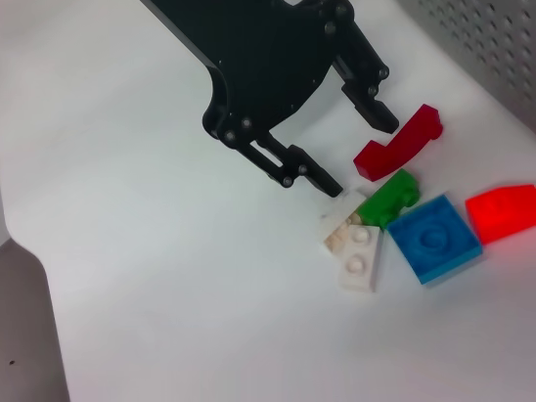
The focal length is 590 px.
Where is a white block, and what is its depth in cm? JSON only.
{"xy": [361, 250], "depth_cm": 29.6}
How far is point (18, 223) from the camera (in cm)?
42.6
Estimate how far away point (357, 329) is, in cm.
28.2
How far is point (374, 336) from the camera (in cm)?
27.7
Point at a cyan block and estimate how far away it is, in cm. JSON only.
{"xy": [432, 236], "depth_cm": 27.8}
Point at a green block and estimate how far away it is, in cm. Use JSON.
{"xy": [397, 194], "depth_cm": 29.6}
